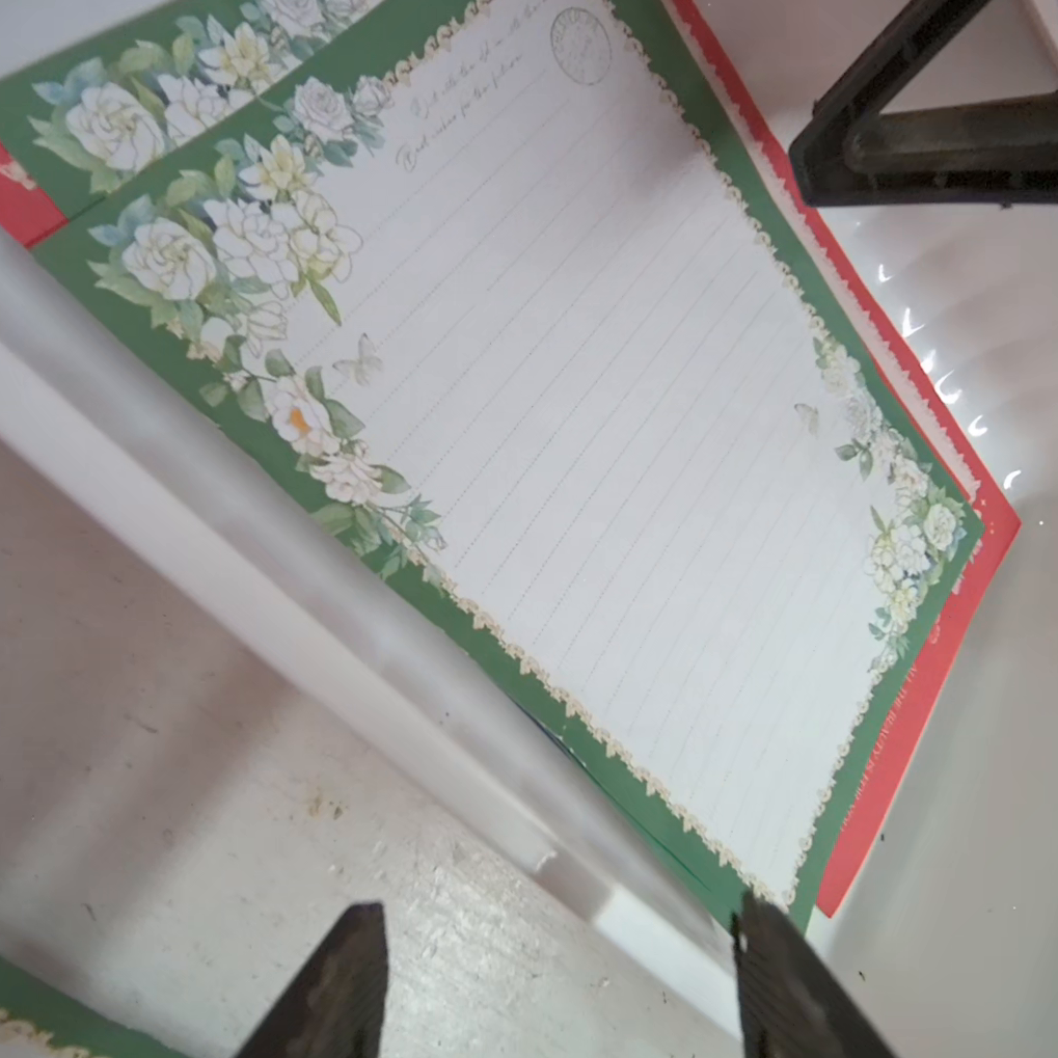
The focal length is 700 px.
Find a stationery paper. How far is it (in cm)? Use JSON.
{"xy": [473, 279], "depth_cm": 18.5}
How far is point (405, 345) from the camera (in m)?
0.175
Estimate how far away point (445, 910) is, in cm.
17.1
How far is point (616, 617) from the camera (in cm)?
19.7
